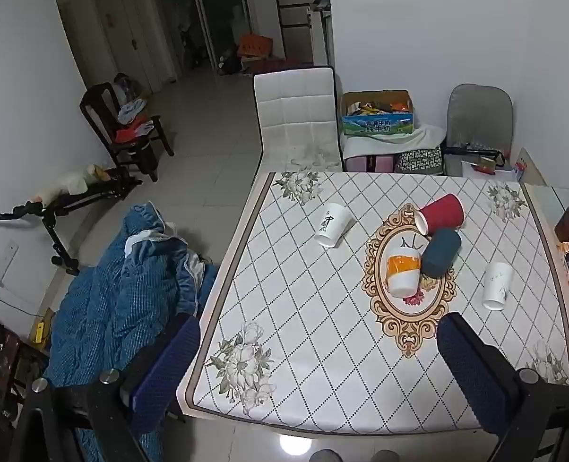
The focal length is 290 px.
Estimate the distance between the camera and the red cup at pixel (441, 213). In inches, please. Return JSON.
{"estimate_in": 23.4}
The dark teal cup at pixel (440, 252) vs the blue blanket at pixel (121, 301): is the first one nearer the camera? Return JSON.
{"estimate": true}
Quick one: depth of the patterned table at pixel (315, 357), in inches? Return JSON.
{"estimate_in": 20.2}
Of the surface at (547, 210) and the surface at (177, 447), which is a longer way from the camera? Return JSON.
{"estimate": "surface at (177, 447)"}
